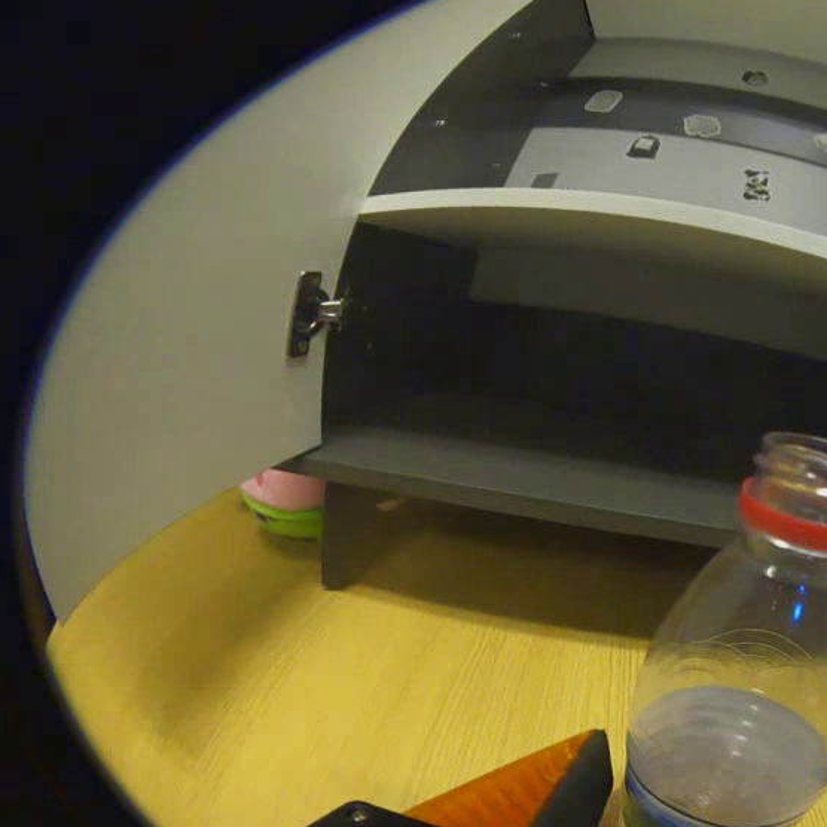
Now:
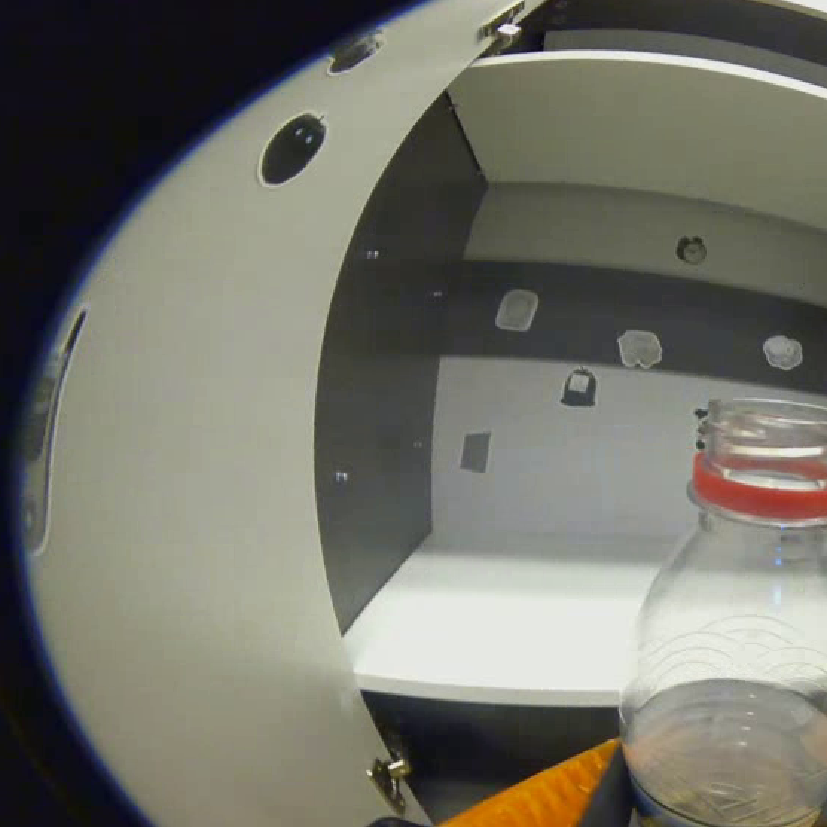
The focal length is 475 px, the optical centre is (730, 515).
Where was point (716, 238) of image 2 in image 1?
[777, 74]
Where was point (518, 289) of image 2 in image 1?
[607, 89]
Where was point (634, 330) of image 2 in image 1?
[698, 115]
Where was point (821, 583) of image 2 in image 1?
moved
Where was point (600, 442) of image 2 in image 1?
[654, 183]
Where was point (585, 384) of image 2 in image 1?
[649, 144]
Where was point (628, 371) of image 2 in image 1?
[689, 138]
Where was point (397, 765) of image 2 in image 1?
[340, 312]
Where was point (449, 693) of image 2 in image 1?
[435, 209]
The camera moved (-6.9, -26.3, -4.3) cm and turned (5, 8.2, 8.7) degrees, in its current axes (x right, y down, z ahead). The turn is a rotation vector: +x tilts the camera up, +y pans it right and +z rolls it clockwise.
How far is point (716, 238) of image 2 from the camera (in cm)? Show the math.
Match in image 1: (777, 74)
Lens distortion: too large to triangulate
Depth ≈ 42.0 cm
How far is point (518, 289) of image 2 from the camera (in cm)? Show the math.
Match in image 1: (607, 89)
Lens distortion: too large to triangulate
Depth ≈ 38.2 cm
